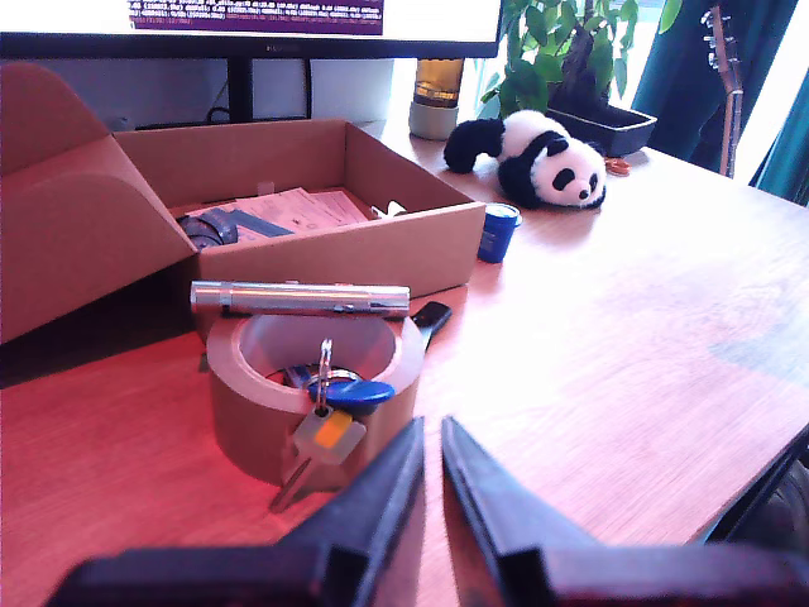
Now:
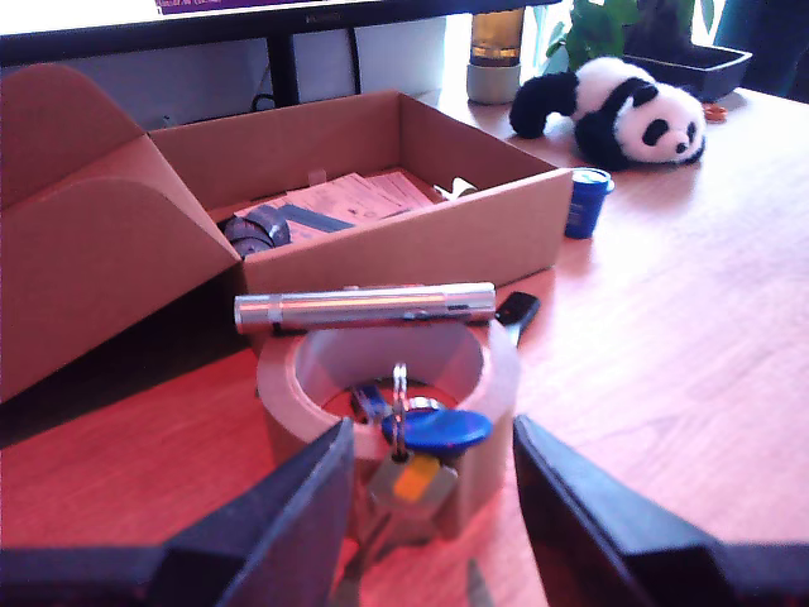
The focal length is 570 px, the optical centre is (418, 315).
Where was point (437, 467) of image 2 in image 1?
[350, 421]
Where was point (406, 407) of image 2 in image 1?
[329, 374]
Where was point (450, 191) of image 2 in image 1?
[386, 212]
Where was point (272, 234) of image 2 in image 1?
[222, 234]
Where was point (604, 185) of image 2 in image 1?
[513, 219]
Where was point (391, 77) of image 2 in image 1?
[340, 105]
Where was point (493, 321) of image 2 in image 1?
[407, 319]
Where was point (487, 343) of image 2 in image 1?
[400, 334]
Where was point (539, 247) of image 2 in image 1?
[454, 266]
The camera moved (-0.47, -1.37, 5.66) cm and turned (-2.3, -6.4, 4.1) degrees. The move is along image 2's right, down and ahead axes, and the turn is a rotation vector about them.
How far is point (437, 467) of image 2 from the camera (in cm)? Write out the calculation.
Match in image 1: (350, 421)
Lens distortion: small
With the camera's turn undone = (350, 421) rotated by (2.3, 6.4, -4.1) degrees = (421, 399)
Disparity in y = 399 - 467 = -68 px
Pixels from centre = 399 - 315 = 84 px
Depth = (focal length · move down - pixels from centre · move ahead) / disparity = (570 · (-1.37) - 84 · 5.66) / (-68) = (-780.9 - 475.44) / (-68) = -1256.34 / (-68) = 18.5 cm
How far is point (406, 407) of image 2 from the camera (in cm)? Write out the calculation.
Match in image 1: (329, 374)
Lens distortion: small
With the camera's turn undone = (329, 374) rotated by (2.3, 6.4, -4.1) degrees = (397, 354)
Disparity in y = 354 - 407 = -53 px
Pixels from centre = 354 - 315 = 39 px
Depth = (focal length · move down - pixels from centre · move ahead) / disparity = (570 · (-1.37) - 39 · 5.66) / (-53) = (-780.9 - 220.74) / (-53) = -1001.64 / (-53) = 18.9 cm
